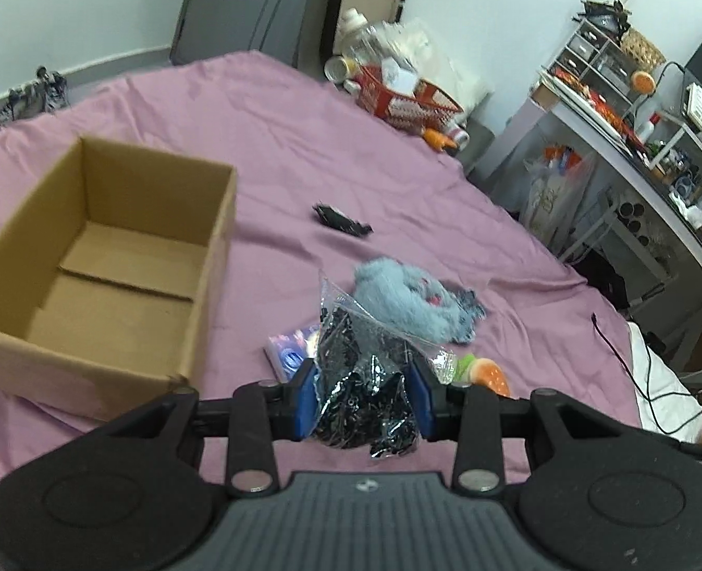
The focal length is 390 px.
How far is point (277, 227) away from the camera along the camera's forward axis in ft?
1.23

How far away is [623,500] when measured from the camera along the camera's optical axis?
0.149 feet

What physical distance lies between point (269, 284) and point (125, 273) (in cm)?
13.1

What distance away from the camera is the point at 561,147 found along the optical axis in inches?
33.34

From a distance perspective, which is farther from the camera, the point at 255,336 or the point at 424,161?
the point at 424,161

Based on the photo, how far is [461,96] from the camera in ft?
2.85

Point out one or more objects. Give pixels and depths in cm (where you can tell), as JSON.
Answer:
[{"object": "red basket", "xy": [407, 101], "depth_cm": 65.4}, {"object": "black cable", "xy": [617, 355]}]

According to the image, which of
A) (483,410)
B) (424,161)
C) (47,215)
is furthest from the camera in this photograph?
(424,161)

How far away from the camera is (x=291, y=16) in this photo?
1077 millimetres

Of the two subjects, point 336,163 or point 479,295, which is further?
point 336,163

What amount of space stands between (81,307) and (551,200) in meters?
0.95

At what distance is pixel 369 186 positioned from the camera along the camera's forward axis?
1.651 feet

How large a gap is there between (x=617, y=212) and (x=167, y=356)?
0.97 metres

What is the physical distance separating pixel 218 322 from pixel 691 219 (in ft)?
2.44

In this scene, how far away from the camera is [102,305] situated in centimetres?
26.7

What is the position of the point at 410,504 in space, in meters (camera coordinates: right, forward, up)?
(0.009, 0.055, -0.035)

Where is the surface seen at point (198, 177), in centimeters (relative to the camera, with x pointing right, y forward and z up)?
(-12.7, 29.5, 8.8)

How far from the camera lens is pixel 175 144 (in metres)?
0.41
